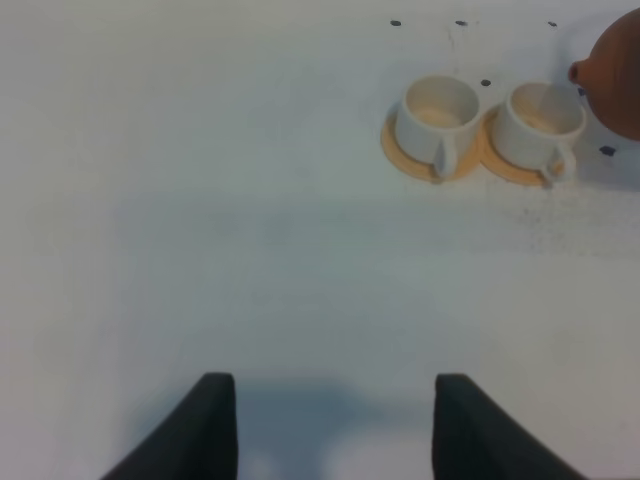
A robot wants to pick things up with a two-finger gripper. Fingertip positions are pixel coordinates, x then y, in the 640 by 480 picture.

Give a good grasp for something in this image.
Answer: [[493, 102], [514, 176]]

